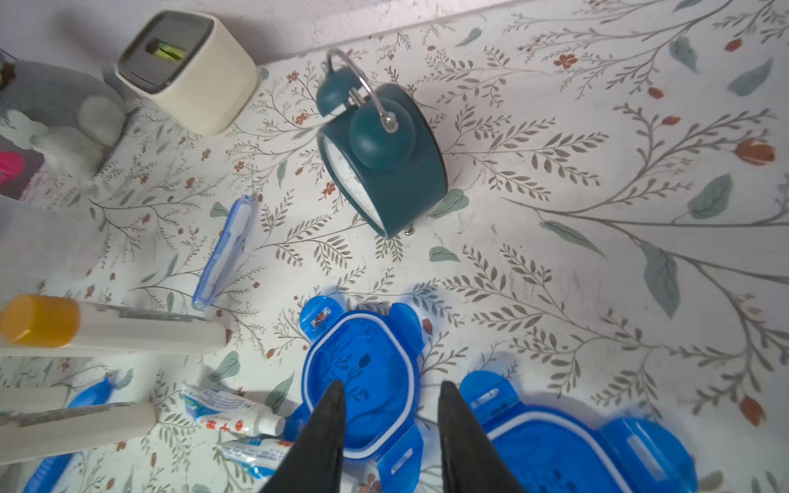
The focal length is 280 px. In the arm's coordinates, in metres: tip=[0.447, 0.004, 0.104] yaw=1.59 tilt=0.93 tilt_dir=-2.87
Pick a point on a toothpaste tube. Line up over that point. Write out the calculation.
Toothpaste tube: at (223, 411)
Going straight down, the gripper lands at: (440, 388)
Gap right in the picture ≈ -0.164 m
Gap up in the picture ≈ -0.018 m
Picture right, in the arm's axes = (cos(yaw), sin(yaw)) = (cos(1.59), sin(1.59)) = (-0.019, 1.000)
Picture up, in the arm's axes = (-sin(yaw), cos(yaw)) = (-1.000, -0.019)
Move = gap right × picture right + gap up × picture up = -0.164 × (-0.019, 1.000) + (-0.018) × (-1.000, -0.019) = (0.021, -0.164) m
Goal = tip + move = (0.447, 0.004) + (0.021, -0.164) = (0.468, -0.160) m
Length of the move = √(0.021² + (-0.164)²) = 0.165 m
Lined up before moving (within 0.02 m)? 0.165 ≥ 0.02, so no
